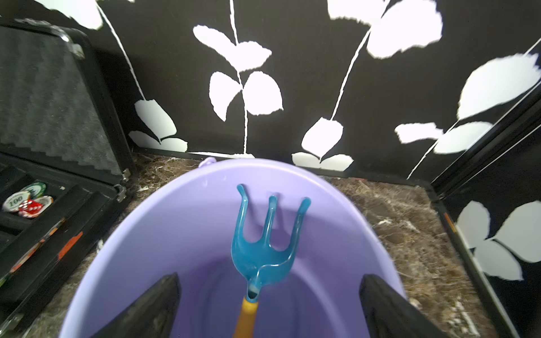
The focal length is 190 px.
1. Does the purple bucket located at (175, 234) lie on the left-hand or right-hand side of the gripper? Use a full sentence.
For alignment with the purple bucket located at (175, 234), the direction of travel is left.
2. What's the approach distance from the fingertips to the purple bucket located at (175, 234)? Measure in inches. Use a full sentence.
The forward offset of the purple bucket located at (175, 234) from the gripper's fingertips along the gripper's axis is 3.1in.
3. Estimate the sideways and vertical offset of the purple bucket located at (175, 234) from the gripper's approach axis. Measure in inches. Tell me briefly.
The gripper should go 3.6in to the left and 1.8in down.
